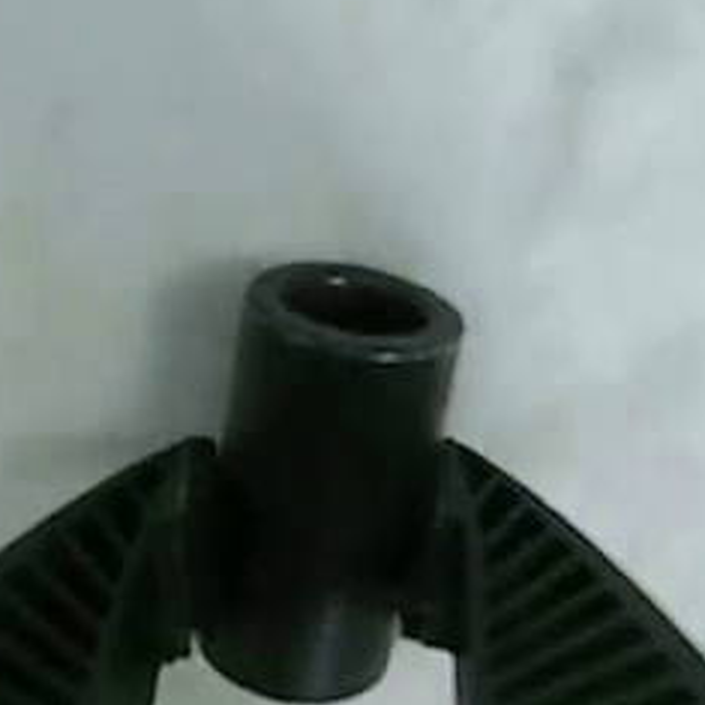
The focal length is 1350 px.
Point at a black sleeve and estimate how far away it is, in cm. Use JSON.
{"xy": [334, 412], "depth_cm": 12.2}
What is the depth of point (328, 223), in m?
0.140
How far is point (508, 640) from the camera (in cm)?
10.5
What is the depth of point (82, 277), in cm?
14.3
